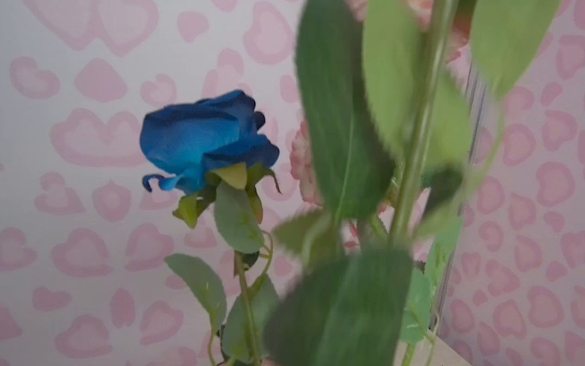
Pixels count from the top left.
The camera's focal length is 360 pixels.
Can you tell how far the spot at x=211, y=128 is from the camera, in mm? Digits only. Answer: 194
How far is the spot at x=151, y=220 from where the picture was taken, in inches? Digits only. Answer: 21.0
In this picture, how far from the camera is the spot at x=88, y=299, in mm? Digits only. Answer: 521
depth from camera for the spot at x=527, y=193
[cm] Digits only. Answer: 59.7
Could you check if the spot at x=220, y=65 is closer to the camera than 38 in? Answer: yes
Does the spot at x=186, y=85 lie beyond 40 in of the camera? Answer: no
